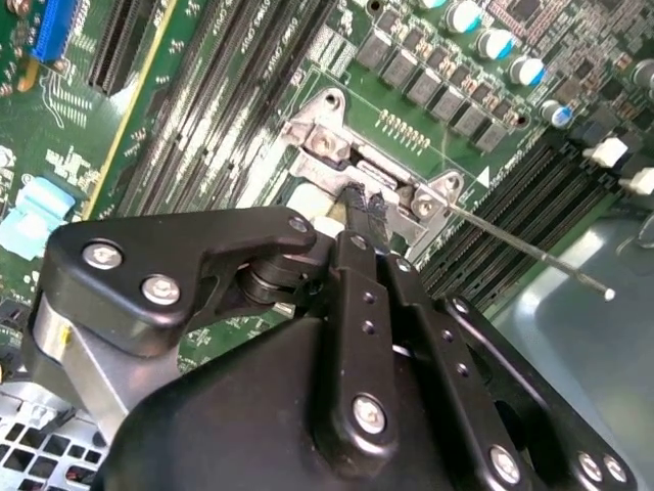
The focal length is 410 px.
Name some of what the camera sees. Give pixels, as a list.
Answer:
- thin locking lever [531,251]

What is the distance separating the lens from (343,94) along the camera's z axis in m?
0.140

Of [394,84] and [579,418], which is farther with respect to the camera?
[394,84]

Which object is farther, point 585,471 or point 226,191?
point 226,191

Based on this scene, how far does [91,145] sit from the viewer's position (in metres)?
0.148

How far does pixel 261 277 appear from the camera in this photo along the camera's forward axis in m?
0.107

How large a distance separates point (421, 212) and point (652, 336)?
0.087m

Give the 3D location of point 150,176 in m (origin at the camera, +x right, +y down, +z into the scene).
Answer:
(-0.065, -0.025, 0.151)

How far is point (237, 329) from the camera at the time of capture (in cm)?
19.5

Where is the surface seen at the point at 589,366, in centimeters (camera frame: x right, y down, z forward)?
(9.6, 4.5, 14.6)

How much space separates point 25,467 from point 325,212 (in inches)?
8.89

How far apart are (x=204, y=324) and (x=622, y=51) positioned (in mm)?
158

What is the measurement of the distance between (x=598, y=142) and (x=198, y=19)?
5.33 inches

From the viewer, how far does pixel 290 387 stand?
6.9 centimetres

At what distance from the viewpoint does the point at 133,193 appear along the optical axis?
0.153 metres

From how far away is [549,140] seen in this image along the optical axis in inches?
5.69

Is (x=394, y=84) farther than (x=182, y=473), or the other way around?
(x=394, y=84)

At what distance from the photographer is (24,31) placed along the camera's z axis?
11.3 cm
